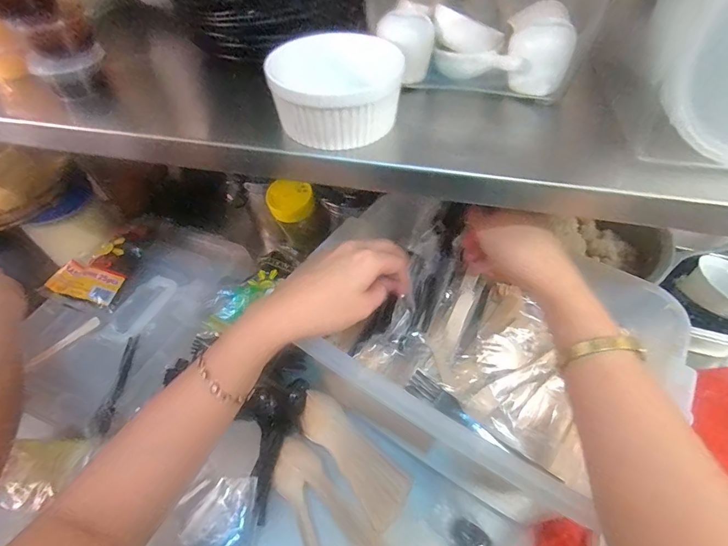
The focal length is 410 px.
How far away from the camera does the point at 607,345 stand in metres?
0.258

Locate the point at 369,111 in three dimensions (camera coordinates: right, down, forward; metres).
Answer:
(0.004, -0.109, 0.274)

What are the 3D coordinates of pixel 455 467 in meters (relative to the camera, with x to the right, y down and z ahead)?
(0.104, 0.222, 0.462)

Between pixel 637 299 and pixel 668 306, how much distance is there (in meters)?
0.030

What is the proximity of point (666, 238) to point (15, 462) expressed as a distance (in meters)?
0.816

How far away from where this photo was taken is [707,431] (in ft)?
1.393

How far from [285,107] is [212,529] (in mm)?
415

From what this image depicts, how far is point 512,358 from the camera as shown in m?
0.396

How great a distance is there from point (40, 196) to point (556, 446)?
0.677 meters

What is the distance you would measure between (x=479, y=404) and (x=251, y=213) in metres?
0.498

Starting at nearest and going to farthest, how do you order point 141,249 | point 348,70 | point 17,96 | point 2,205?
point 348,70 < point 17,96 < point 2,205 < point 141,249

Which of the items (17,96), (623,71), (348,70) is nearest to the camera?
(348,70)

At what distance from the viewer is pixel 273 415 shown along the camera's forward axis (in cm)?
48.0

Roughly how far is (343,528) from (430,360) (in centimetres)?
19.7

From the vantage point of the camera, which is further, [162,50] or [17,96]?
[162,50]

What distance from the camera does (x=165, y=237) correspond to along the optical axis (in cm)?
65.9

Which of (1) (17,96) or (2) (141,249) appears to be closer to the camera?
(1) (17,96)

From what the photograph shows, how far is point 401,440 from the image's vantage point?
1.612 feet

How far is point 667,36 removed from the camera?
0.952 feet

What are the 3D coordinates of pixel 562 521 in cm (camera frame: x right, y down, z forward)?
(18.7, 23.4, 38.2)

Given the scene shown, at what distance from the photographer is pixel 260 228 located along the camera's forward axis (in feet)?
2.361

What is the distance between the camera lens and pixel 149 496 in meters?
0.288

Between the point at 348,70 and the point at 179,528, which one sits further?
the point at 179,528
